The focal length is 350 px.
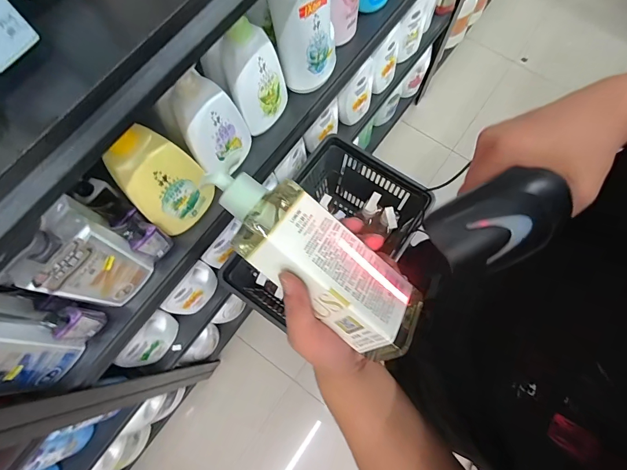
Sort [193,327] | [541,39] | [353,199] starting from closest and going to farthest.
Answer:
1. [193,327]
2. [353,199]
3. [541,39]

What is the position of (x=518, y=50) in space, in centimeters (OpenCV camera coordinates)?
(118.4, -107.0, 203.9)

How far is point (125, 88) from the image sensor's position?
1.037 feet

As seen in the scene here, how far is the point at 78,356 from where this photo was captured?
21.57 inches

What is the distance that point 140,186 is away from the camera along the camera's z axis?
18.39 inches

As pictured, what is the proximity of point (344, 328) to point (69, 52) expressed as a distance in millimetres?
362

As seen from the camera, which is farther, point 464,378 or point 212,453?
point 212,453

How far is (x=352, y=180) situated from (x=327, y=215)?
0.696 m

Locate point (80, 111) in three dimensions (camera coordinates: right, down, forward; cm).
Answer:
(-19.2, -10.2, 29.2)

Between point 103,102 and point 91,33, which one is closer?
point 103,102

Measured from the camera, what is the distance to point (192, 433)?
4.725 ft

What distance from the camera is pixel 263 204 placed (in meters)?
0.299

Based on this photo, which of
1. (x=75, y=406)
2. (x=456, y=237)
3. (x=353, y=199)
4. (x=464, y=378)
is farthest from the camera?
(x=353, y=199)

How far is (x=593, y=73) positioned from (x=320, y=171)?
6.381 ft

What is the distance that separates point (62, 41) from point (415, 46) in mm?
1033

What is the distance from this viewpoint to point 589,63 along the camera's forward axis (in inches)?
78.14

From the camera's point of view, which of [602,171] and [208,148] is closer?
[602,171]

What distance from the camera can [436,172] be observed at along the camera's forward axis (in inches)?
66.63

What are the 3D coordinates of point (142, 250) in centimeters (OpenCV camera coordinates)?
(-26.4, 2.3, 54.3)

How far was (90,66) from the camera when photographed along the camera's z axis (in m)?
0.347

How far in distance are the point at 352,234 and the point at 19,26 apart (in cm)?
31.1

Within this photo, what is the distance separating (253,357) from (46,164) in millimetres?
1457

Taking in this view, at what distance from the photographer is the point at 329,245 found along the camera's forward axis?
11.64 inches
